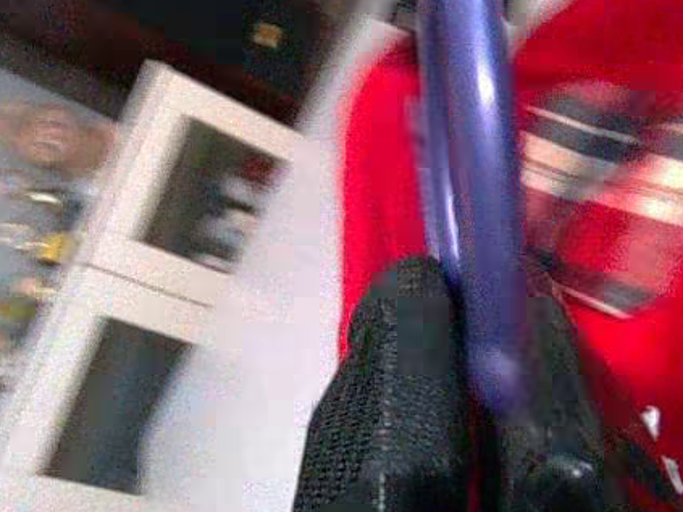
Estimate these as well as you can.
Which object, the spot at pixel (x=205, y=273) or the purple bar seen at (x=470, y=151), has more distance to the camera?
Looks like the spot at pixel (x=205, y=273).
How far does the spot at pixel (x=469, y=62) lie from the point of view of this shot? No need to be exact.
About 6 cm.
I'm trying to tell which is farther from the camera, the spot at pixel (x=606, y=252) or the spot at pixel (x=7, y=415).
Farther: the spot at pixel (x=7, y=415)
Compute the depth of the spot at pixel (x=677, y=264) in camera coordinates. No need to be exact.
That's 21 cm.
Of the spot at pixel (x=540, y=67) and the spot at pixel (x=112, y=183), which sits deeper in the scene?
The spot at pixel (x=112, y=183), I'd say.
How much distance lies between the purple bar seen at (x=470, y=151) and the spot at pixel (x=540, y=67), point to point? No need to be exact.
My estimate is 26 cm.
